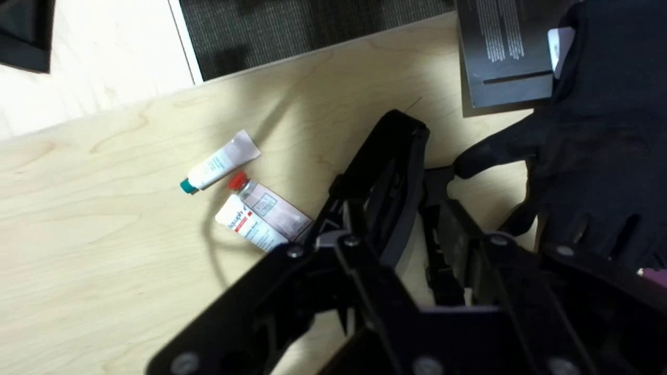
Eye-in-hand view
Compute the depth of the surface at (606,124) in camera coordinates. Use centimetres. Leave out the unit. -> 26.8
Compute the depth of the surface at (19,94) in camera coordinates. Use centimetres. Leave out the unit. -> 37.5
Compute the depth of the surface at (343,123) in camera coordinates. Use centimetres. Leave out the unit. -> 31.4
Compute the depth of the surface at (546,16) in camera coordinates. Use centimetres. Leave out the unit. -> 28.6
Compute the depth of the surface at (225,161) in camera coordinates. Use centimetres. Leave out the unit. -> 31.3
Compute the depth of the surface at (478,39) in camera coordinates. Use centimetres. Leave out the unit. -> 28.9
